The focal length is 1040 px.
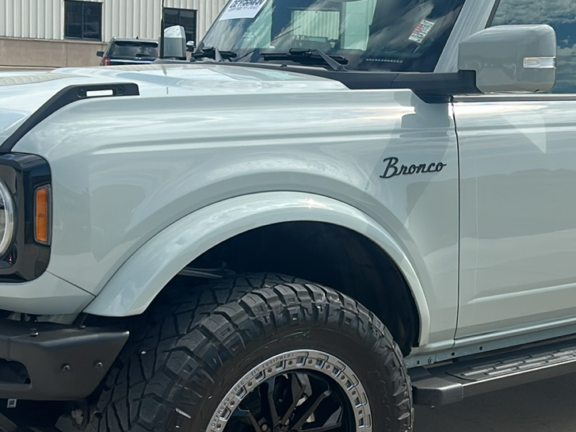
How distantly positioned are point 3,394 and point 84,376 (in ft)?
0.76

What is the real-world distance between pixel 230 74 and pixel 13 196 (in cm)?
117

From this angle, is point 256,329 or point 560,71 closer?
point 256,329

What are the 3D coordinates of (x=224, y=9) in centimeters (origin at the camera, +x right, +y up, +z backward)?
(-28, 93, -478)

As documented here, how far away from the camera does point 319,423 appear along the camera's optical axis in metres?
3.15

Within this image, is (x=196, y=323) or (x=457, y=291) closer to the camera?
(x=196, y=323)

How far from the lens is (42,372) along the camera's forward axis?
2.69 metres

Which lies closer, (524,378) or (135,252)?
(135,252)

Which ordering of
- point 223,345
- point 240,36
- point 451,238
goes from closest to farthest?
point 223,345
point 451,238
point 240,36

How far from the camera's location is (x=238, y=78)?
349cm

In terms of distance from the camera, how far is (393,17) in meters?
3.77

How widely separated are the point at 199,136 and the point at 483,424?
2.28 metres

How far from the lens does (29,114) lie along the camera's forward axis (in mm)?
2792

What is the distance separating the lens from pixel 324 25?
399 centimetres

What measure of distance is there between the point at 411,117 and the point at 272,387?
968 mm

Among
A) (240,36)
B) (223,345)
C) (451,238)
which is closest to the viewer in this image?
(223,345)

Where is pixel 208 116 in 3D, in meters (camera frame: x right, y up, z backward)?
(-0.22, 0.28, -2.96)

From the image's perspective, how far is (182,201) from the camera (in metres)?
2.85

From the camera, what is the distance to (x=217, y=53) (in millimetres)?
4398

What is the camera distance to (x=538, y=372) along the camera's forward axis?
11.8 ft

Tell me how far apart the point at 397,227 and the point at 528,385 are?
217 centimetres

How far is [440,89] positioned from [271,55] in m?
0.91

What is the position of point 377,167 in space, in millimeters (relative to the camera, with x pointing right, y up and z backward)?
(276, 149, -3203)
